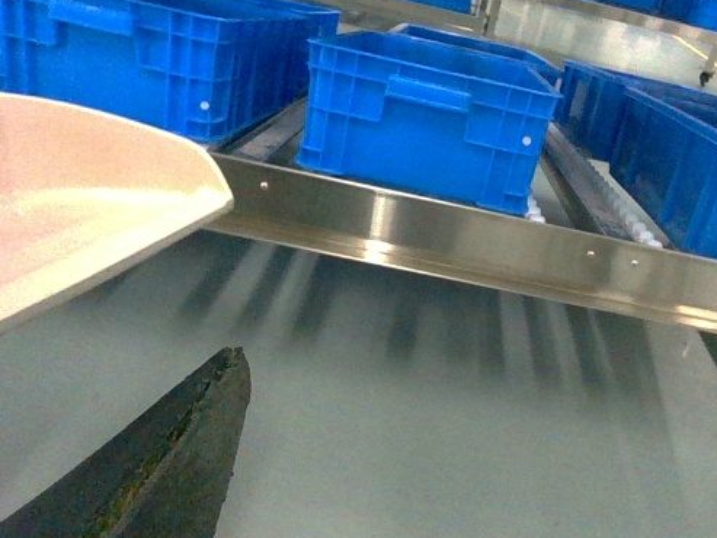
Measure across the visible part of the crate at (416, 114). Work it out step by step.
Actual size ≈ 29.1 cm
Endpoints: (310, 91), (541, 143)
Apparent size = sqrt((541 - 310)^2 + (143 - 91)^2) = 237 px
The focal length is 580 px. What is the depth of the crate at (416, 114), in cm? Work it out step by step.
Distance from the camera = focal length * actual size / apparent size = 580 * 29.1 / 237 = 71.2 cm
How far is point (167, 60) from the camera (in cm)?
71.3
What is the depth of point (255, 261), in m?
1.132
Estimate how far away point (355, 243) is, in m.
0.717
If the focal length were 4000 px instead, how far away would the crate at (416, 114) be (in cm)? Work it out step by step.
Distance from the camera = focal length * actual size / apparent size = 4000 * 29.1 / 237 = 491.1 cm
